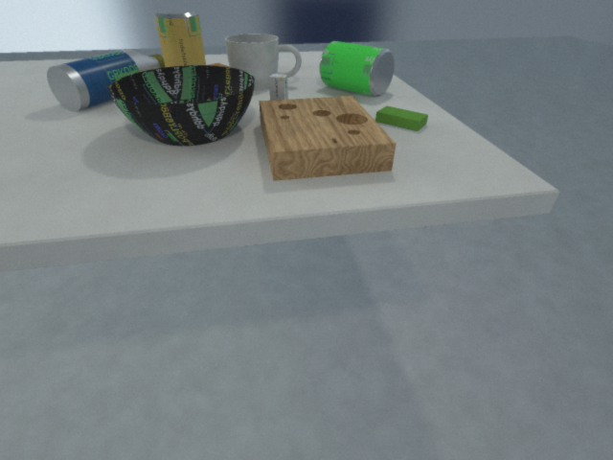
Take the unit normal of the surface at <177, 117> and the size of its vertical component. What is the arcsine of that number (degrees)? 20 degrees.
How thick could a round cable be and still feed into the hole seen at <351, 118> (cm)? 3.8 centimeters.
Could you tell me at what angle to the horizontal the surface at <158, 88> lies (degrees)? 64 degrees.
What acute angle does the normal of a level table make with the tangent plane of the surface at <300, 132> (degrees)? 90 degrees.
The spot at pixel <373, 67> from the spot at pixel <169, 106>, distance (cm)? 33.3 centimeters.
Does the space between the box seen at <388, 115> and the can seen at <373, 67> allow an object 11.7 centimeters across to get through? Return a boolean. False
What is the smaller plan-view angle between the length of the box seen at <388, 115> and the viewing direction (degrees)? 54 degrees.
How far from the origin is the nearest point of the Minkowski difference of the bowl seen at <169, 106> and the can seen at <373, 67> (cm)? 17.5 centimeters.
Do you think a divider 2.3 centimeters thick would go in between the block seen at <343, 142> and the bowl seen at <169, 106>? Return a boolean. False
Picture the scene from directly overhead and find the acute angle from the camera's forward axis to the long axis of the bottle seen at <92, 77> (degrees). 26 degrees.
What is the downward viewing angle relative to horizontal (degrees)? 37 degrees.
